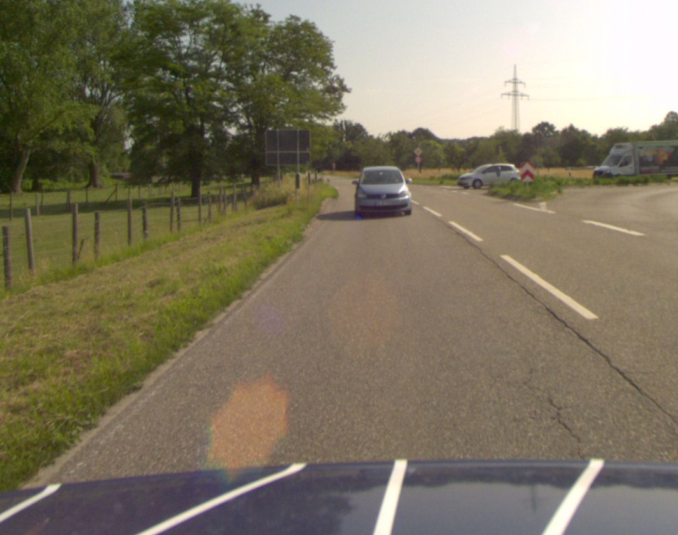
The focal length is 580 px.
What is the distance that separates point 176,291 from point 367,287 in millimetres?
2522

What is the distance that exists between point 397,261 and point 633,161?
34781mm

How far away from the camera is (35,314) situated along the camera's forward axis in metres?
8.95

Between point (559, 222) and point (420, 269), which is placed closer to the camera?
point (420, 269)

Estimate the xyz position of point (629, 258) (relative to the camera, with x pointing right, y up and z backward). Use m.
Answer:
(4.76, 0.13, -9.08)

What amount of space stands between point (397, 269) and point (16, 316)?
18.3 ft

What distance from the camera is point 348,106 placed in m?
59.3

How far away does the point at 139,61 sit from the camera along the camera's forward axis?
149 feet

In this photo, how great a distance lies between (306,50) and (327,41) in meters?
3.55

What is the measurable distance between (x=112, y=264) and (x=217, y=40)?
38.0 metres

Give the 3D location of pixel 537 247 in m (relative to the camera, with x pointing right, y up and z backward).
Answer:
(3.78, 0.38, -10.64)

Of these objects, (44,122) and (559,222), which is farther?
(44,122)

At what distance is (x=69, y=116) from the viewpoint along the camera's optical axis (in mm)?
74277

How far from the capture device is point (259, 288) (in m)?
8.65

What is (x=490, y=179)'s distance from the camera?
35580 millimetres

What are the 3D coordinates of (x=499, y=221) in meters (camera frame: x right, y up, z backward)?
(4.48, 1.27, -15.57)

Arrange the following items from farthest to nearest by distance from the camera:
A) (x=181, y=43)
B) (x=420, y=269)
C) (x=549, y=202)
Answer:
(x=181, y=43) > (x=549, y=202) > (x=420, y=269)

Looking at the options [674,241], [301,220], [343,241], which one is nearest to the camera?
[674,241]

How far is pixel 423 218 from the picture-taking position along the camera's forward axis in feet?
56.9

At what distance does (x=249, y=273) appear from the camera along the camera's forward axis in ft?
29.4

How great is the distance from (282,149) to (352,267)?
23.2 meters

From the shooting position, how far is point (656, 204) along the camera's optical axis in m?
20.4

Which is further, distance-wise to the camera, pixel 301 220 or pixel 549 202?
pixel 549 202
